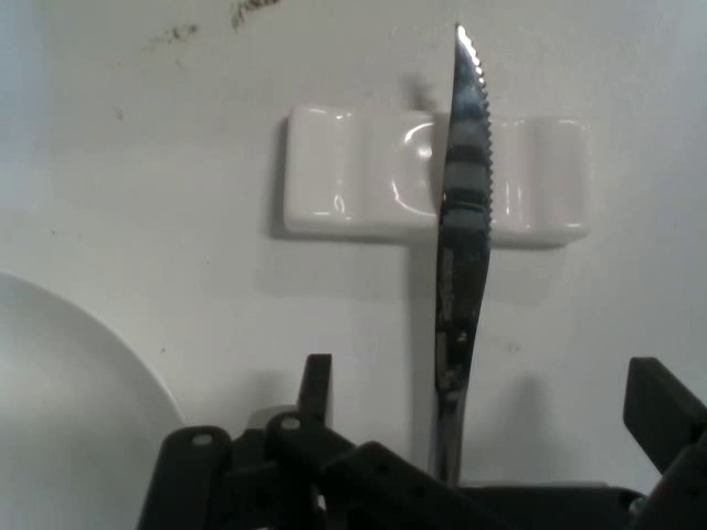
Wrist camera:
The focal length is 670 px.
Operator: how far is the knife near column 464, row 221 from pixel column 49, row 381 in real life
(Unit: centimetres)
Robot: 14.7 cm or so.
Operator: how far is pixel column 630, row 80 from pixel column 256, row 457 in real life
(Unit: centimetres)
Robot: 20.2 cm or so.
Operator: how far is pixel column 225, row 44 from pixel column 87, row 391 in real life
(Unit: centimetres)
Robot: 12.8 cm or so.
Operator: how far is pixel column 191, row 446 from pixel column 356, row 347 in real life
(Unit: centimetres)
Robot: 12.1 cm or so.
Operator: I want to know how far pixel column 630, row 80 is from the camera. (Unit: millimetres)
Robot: Pixel column 630, row 80 sits about 251 mm away.
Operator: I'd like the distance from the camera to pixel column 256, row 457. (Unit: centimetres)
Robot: Looks like 12.9 cm.
